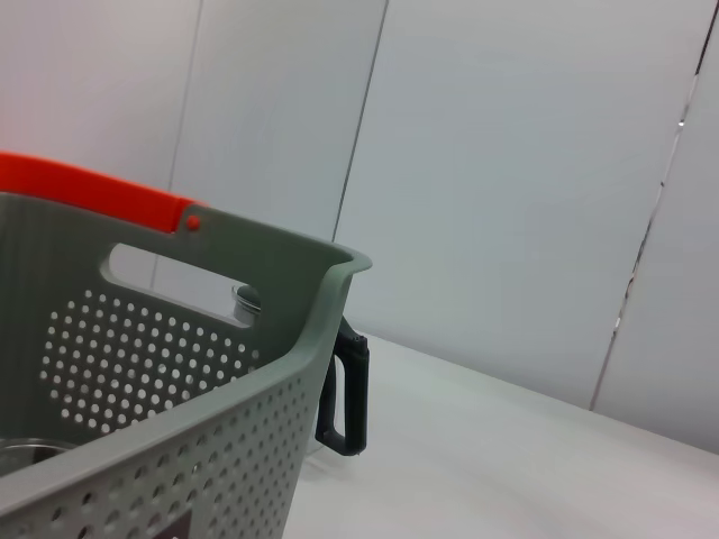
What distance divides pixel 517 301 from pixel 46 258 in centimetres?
60.3

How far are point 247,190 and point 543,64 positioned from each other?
39.2 cm

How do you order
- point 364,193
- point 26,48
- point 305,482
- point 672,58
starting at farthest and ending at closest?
point 364,193
point 672,58
point 305,482
point 26,48

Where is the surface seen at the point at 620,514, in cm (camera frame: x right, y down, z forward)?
(22.5, 20.2, 57.9)

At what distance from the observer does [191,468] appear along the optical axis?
0.226 metres

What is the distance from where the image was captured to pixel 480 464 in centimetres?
61.0

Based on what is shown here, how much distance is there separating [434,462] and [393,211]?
1.330 ft

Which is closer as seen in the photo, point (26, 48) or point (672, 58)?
point (26, 48)

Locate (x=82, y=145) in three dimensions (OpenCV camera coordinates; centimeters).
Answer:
(-19.4, -9.3, 49.8)

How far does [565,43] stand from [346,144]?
0.960ft

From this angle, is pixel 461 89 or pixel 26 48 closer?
pixel 26 48

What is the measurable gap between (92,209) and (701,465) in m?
0.670

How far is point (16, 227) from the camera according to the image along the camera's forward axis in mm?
420

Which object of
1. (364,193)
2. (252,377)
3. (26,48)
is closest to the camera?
(252,377)

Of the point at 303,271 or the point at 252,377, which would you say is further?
the point at 303,271

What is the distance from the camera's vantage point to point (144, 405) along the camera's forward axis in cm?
42.4

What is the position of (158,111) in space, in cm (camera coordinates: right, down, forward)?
(-15.7, -13.3, 56.1)

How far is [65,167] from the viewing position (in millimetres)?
421

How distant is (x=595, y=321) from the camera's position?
84.8 centimetres

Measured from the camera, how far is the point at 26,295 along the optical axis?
1.405 feet

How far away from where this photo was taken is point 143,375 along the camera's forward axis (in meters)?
0.422

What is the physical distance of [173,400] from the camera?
0.415 m

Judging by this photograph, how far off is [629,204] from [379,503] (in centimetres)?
50.7
